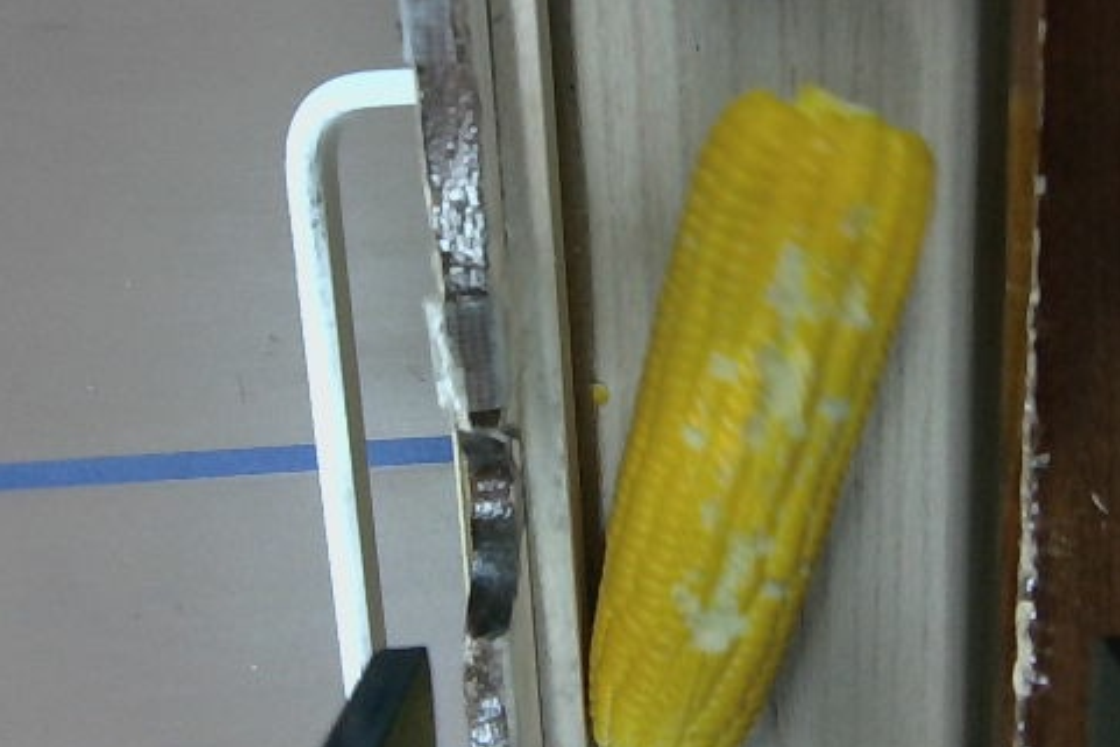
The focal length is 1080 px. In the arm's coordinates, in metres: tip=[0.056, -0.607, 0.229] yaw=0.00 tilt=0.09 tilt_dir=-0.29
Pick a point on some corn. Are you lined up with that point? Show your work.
Corn: pixel (806, 215)
Where the gripper would land: (708, 522)
Offset right in the picture: about 0.019 m
Offset up in the picture: about 0.063 m
Picture right, in the arm's axes = (cos(yaw), sin(yaw)) = (cos(0.00), sin(0.00)) = (1.000, 0.000)
Picture up, in the arm's axes = (-sin(yaw), cos(yaw)) = (0.000, 1.000)
Move = offset right * picture right + offset up * picture up = 0.019 * (1.000, 0.000) + 0.063 * (0.000, 1.000) = (0.019, 0.063) m
Target = tip + move = (0.056, -0.607) + (0.019, 0.063) = (0.075, -0.544) m
Distance to move = sqrt(0.019^2 + 0.063^2) = 0.066 m
Lined up (within 0.02 m)? 0.066 >= 0.02, so no
